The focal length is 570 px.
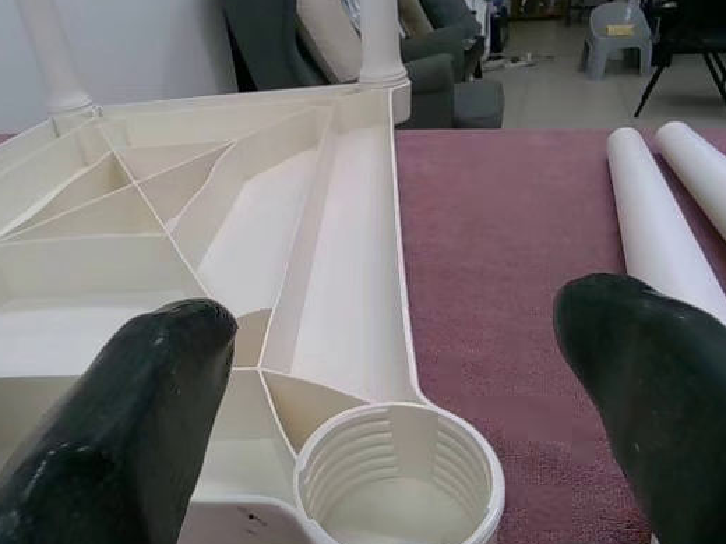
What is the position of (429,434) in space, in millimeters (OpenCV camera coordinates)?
(18, 45, 156)

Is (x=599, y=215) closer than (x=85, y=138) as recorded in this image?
Yes

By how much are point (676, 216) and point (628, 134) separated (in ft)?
0.500

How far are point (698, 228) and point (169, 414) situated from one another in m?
0.321

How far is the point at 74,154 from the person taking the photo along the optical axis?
49.2 centimetres

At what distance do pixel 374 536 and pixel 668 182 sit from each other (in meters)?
0.314

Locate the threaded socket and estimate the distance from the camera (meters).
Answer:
(394, 473), 0.166 meters

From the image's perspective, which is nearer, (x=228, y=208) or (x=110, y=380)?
(x=110, y=380)

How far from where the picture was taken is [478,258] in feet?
1.039

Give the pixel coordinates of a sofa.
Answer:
[260,9]

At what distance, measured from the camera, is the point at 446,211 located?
0.383 m

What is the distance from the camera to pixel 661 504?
78mm

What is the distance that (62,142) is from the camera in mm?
482

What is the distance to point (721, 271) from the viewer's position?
275 millimetres

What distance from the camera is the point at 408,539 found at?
154 millimetres

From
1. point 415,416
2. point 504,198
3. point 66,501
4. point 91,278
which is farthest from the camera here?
point 504,198

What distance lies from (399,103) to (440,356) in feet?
1.032

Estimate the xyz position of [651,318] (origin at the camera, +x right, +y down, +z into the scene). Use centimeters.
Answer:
(4.0, 0.7, 8.0)

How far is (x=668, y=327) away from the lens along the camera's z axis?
0.077 meters
